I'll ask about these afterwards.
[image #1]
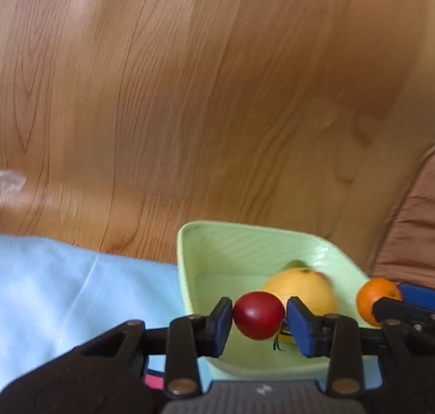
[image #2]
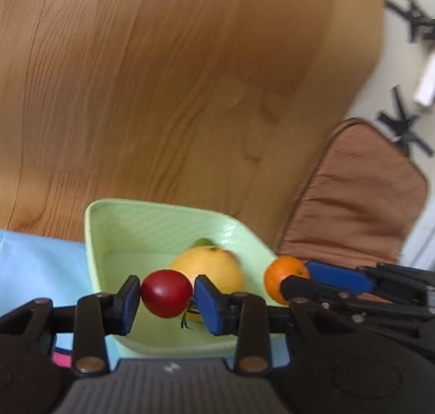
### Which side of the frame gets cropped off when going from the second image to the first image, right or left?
right

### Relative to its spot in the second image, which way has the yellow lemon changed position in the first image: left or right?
right

